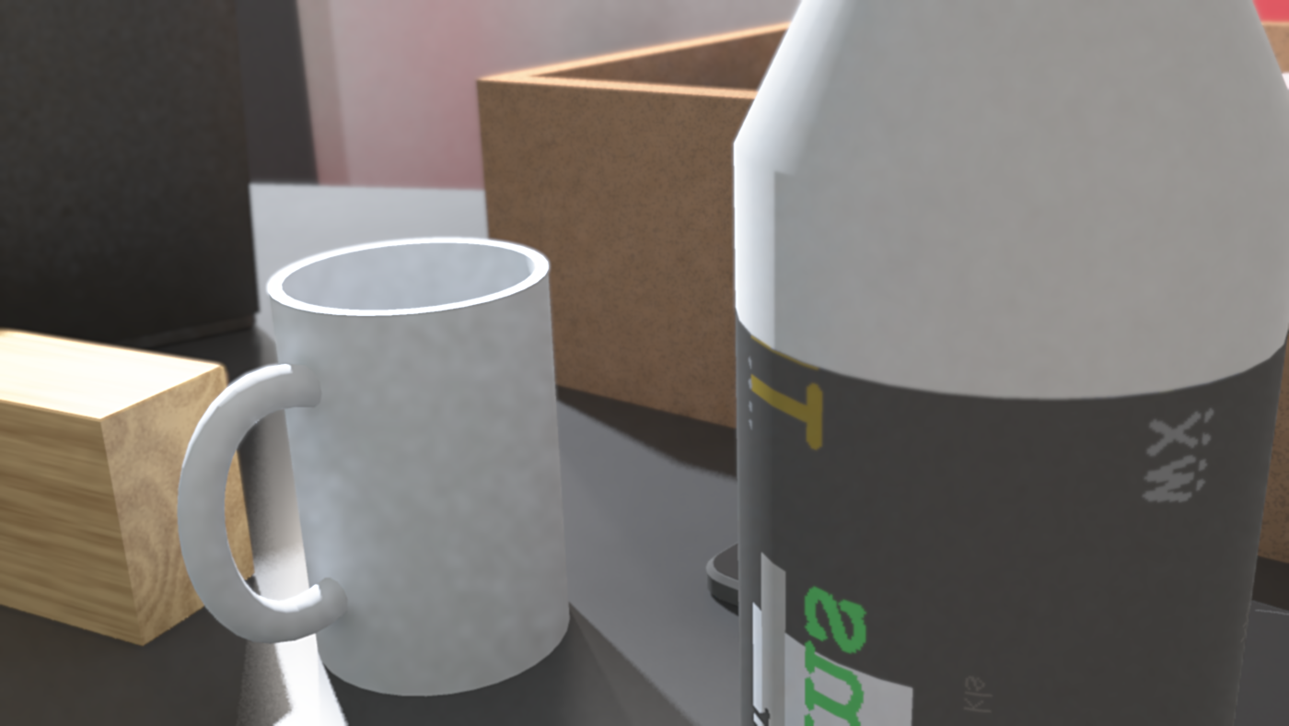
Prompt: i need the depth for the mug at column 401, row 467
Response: The mug at column 401, row 467 sits about 301 mm away.

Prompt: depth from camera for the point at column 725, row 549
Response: Approximately 372 mm.

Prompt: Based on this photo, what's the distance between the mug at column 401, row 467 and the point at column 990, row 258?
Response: My estimate is 192 mm.

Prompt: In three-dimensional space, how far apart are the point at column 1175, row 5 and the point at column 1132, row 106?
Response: My estimate is 13 mm.

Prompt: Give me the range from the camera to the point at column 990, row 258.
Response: 136 mm, roughly.

